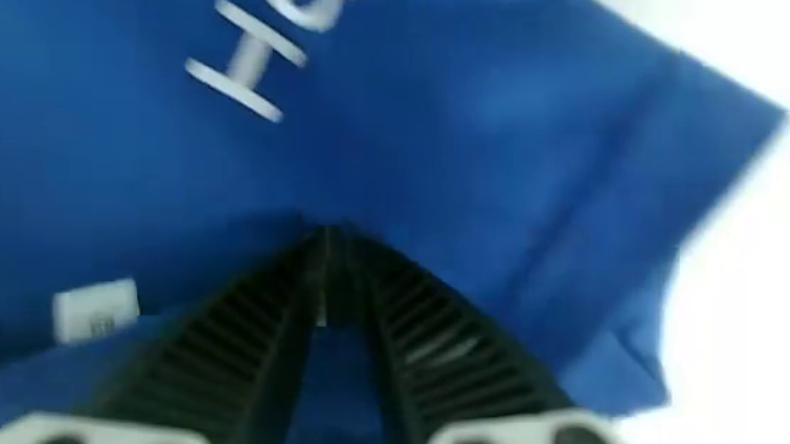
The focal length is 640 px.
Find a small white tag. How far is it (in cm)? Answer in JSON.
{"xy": [93, 310], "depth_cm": 13.9}
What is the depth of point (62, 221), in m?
0.138
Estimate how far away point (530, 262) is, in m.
0.144
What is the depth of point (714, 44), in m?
0.135
